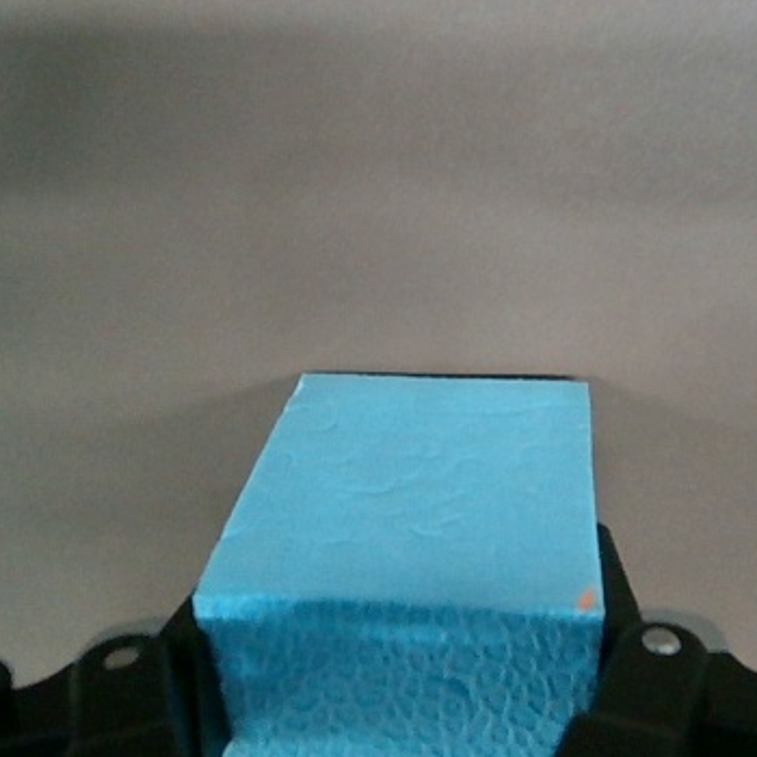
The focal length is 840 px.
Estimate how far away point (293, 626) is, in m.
0.120
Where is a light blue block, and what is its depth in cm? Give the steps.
Location: (399, 602)
Edge pixels: (206, 572), (600, 572)
Span in pixels = 600 − 206 = 394 px
Physical span ≈ 5.8 cm
Depth = focal length × physical span ÷ span in pixels = 840 × 5.8 ÷ 394 = 12.4 cm
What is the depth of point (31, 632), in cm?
19.9
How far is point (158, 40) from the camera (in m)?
0.146
